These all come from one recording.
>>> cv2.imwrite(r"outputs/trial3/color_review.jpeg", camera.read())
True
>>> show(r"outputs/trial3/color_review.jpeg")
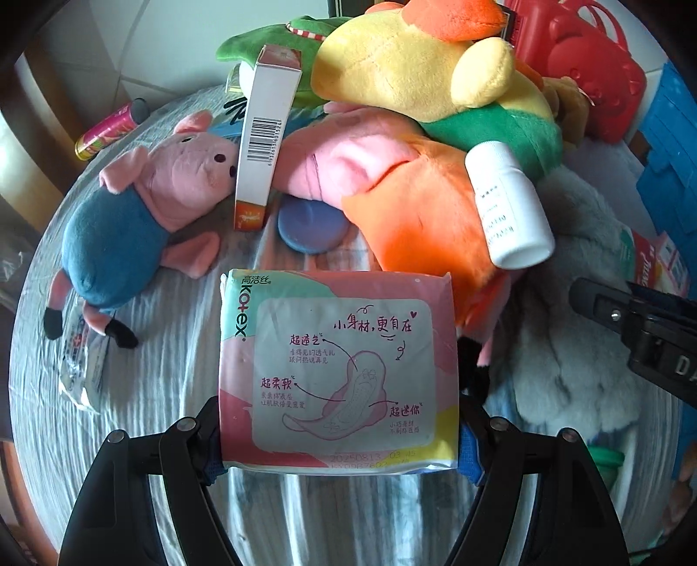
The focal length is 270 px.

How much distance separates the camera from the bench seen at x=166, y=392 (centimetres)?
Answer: 15 centimeters
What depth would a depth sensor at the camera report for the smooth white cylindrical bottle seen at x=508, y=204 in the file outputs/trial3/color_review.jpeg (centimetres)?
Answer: 8 centimeters
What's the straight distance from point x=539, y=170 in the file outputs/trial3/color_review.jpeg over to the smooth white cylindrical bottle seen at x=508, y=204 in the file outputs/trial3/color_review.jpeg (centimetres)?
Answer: 8 centimeters
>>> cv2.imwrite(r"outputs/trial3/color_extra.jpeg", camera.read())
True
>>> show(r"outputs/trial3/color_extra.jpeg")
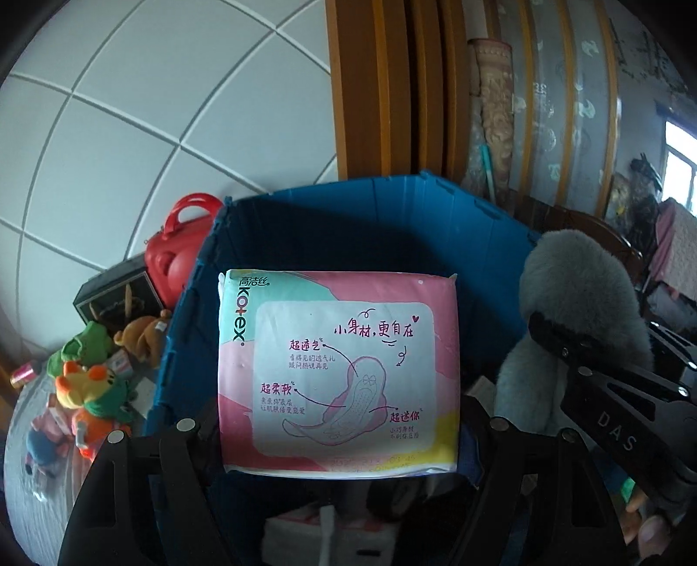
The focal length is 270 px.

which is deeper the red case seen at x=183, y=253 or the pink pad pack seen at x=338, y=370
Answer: The red case
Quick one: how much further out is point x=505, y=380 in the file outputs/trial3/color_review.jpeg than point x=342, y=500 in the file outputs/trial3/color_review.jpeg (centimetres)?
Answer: 2 centimeters
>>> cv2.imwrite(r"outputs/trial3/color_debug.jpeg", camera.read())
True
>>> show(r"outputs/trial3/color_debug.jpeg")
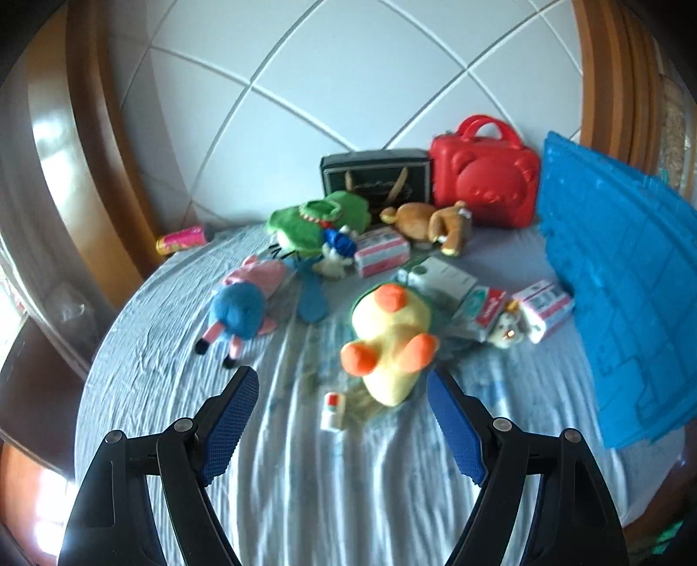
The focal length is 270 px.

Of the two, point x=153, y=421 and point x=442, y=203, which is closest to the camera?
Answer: Point x=153, y=421
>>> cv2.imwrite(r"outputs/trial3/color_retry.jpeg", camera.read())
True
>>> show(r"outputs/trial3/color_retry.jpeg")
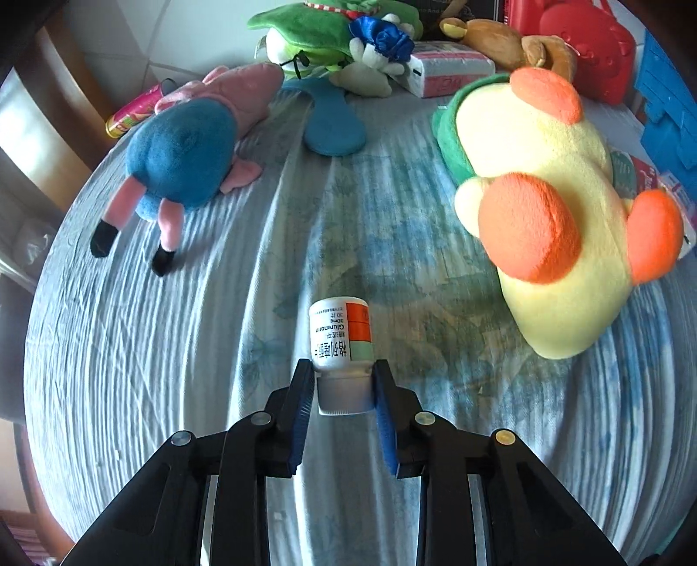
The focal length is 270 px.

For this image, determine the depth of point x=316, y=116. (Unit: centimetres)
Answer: 21 centimeters
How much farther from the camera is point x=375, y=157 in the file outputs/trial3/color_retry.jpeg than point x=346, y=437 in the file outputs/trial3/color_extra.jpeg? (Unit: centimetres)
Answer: 12 centimeters
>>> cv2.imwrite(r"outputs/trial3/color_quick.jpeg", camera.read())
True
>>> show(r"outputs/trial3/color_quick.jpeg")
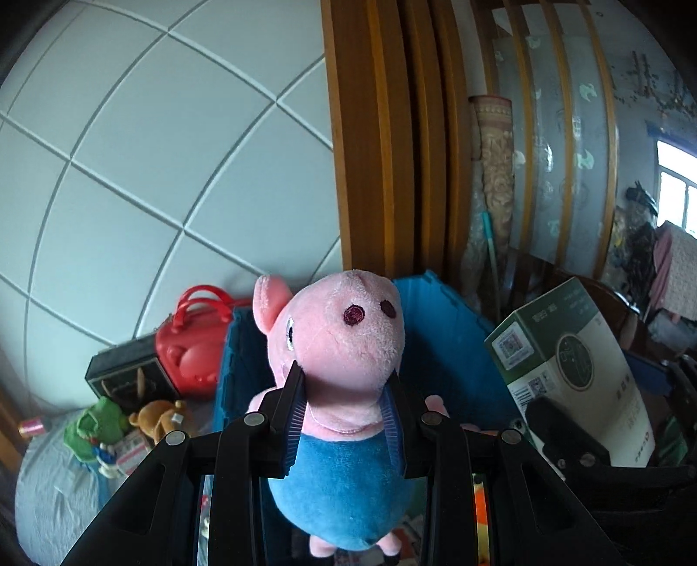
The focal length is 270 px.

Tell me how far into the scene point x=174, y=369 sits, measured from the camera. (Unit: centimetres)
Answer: 55 centimeters
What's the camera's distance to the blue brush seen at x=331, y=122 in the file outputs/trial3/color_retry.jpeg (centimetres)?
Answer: 20 centimeters
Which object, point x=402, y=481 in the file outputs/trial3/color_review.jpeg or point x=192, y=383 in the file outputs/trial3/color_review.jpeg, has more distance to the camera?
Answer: Point x=192, y=383 in the file outputs/trial3/color_review.jpeg
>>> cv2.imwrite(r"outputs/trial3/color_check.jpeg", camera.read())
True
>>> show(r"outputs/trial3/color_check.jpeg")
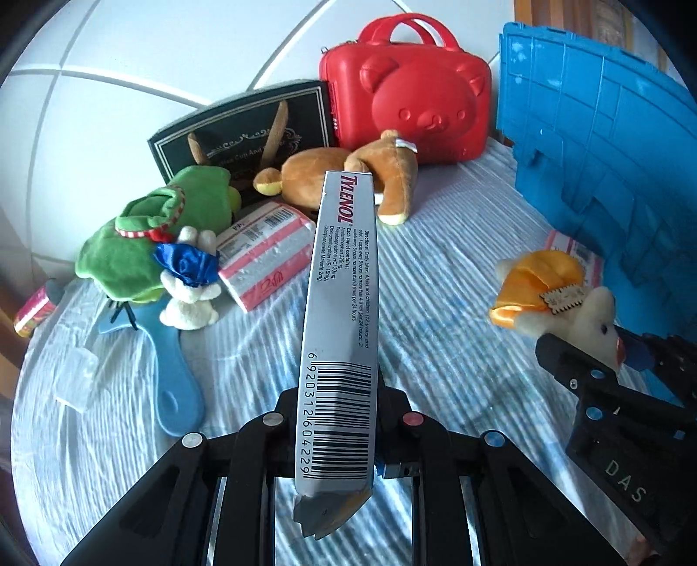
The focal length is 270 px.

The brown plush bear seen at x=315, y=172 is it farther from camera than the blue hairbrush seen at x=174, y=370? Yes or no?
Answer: Yes
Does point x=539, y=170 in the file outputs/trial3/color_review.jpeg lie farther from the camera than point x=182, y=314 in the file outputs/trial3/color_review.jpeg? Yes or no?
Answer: No
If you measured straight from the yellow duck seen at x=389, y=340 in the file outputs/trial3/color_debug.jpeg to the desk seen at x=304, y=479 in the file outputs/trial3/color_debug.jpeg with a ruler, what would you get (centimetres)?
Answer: 21 centimeters
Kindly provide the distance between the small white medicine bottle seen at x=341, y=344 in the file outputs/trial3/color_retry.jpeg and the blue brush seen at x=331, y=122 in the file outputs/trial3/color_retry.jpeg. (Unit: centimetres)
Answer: 20 centimeters
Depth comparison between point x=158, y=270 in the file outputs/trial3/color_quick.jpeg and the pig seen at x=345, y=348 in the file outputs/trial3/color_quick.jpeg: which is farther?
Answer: Point x=158, y=270 in the file outputs/trial3/color_quick.jpeg
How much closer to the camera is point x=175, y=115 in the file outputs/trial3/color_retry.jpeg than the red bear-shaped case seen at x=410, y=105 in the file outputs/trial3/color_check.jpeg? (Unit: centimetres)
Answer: 18 centimeters
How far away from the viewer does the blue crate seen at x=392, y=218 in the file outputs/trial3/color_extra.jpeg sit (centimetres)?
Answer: 54 centimeters
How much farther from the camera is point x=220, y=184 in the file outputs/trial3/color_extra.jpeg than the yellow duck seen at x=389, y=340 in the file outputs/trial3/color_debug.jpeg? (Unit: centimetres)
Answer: 31 centimeters
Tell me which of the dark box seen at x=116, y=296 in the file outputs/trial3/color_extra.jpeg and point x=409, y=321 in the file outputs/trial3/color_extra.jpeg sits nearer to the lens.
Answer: Point x=409, y=321 in the file outputs/trial3/color_extra.jpeg
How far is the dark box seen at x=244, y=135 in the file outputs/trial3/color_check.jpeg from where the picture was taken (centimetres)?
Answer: 32 centimeters
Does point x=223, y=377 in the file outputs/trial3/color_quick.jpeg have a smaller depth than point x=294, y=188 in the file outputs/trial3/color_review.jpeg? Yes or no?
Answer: No
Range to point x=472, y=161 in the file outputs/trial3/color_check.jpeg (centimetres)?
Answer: 46 centimeters
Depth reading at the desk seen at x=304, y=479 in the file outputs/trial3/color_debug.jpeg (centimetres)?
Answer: 28 centimeters
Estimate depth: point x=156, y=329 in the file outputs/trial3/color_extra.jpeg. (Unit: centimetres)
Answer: 45 centimeters
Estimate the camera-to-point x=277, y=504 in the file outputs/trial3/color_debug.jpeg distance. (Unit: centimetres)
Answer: 25 centimeters
